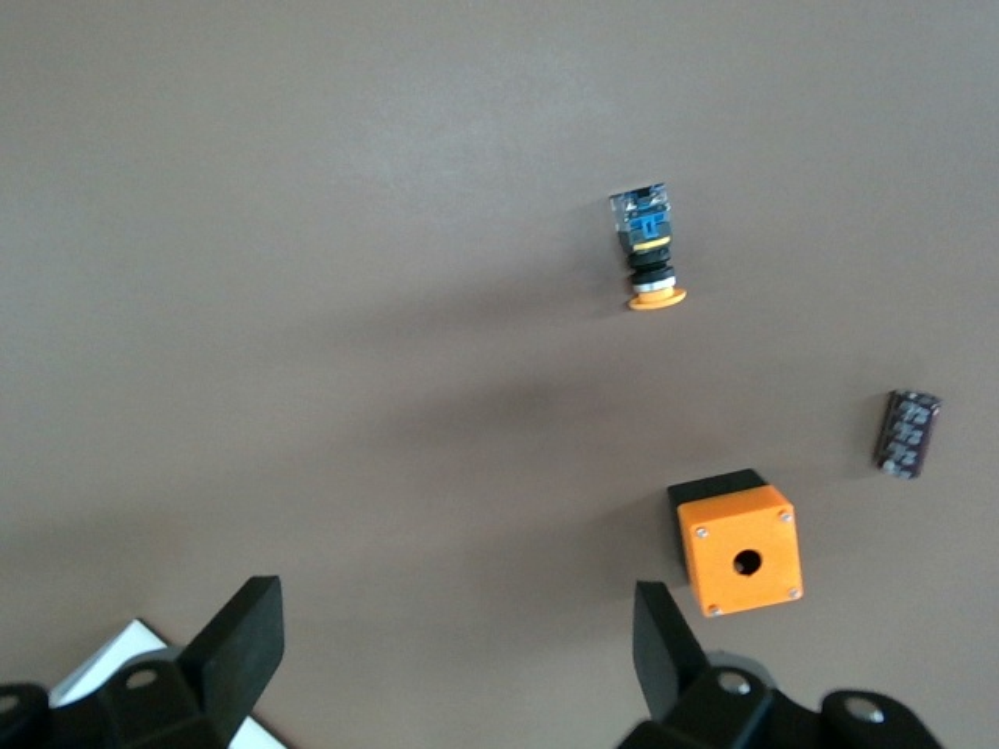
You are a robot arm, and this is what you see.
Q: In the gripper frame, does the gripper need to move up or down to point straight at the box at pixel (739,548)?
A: For pointing at the box at pixel (739,548), the required vertical shift in the end effector's frame is down.
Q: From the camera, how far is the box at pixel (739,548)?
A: The camera sees the box at pixel (739,548) at a depth of 425 mm.
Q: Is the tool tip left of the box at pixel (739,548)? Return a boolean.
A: True
